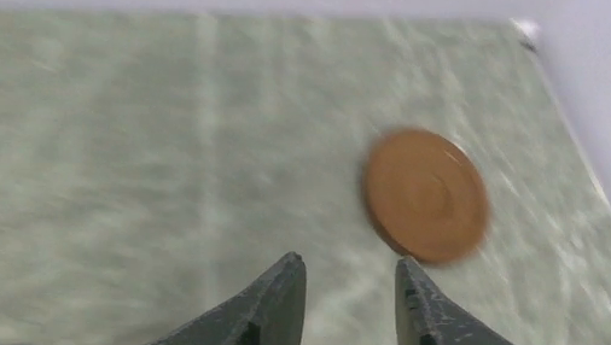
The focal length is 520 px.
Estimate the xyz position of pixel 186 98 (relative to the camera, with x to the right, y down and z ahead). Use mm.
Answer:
(-75, -47, 351)

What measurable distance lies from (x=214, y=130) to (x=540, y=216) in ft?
0.902

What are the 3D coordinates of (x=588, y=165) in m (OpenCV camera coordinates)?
(0.277, -0.007, 0.480)

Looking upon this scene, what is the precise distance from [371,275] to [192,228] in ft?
0.383

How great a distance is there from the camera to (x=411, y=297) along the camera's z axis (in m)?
0.106

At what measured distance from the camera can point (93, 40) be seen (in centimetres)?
34.7

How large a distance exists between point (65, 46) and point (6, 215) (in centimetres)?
11.3

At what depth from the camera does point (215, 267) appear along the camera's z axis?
0.306m

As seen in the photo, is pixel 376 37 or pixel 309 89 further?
pixel 376 37

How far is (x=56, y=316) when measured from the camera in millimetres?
266

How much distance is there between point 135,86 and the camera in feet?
1.122

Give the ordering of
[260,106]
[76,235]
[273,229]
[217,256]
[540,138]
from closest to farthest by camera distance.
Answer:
1. [76,235]
2. [217,256]
3. [273,229]
4. [260,106]
5. [540,138]

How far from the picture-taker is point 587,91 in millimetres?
523

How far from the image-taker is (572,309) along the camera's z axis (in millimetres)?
388

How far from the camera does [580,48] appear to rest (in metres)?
0.524

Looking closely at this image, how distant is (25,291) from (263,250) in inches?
4.85

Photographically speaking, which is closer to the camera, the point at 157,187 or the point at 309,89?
the point at 157,187

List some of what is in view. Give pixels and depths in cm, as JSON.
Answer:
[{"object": "brown disc", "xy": [424, 194], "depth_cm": 37.8}]
